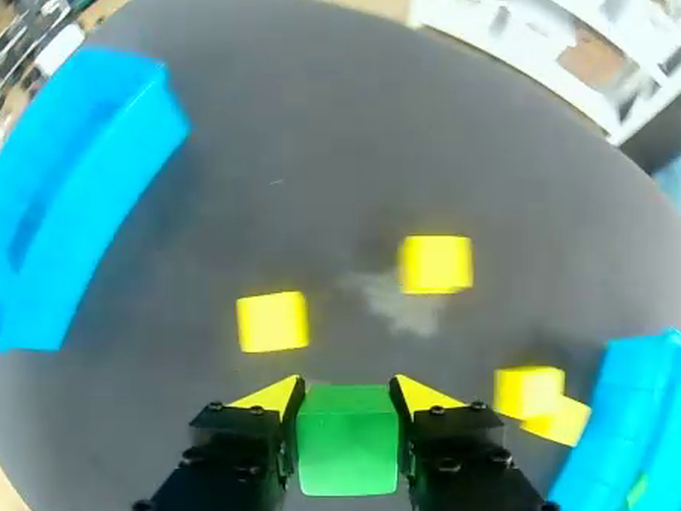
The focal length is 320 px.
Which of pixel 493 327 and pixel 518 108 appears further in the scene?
pixel 518 108

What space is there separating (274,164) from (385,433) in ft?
0.623

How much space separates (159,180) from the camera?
220mm

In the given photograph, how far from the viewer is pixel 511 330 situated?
0.187 m

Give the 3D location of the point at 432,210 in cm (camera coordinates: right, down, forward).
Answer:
(6.2, -3.1, 21.0)

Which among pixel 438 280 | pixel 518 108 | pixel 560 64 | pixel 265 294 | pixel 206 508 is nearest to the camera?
pixel 206 508

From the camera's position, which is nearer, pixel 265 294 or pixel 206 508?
pixel 206 508

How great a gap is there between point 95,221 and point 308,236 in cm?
16.0

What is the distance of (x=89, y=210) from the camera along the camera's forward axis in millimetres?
170

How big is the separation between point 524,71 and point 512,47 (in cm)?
13.7

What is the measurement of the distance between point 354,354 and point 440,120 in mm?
187

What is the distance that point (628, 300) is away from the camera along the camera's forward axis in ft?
0.619

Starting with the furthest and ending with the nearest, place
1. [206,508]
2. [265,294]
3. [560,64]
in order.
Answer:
[560,64], [265,294], [206,508]

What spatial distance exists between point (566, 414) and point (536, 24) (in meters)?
1.378

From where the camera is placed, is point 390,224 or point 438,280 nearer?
point 438,280

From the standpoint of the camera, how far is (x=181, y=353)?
18.7 cm

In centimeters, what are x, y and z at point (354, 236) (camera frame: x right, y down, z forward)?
(0.9, -1.2, 20.6)

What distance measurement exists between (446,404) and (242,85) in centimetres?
27.7

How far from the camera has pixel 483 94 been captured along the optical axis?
239 mm

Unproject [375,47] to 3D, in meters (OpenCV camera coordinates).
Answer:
(0.029, -0.196, 0.254)

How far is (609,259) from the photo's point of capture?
0.198 m

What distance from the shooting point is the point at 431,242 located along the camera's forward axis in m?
0.175

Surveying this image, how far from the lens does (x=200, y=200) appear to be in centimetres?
21.4
